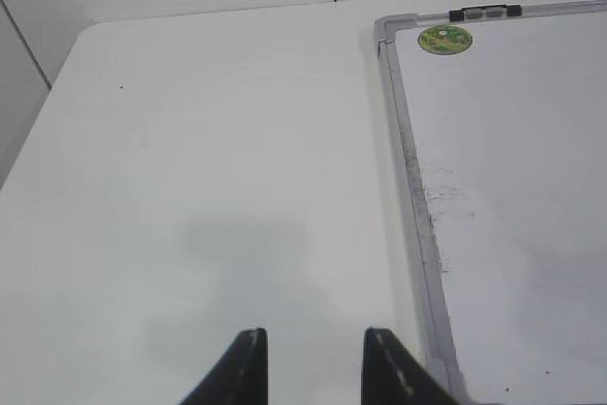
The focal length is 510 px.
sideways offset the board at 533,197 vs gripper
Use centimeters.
The lateral move that lines the hand up with the board at 533,197 is 17.4 cm right.
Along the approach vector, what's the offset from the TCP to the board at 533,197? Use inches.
For the fingertips to be even with the board at 533,197, the arm must advance 11.3 in.
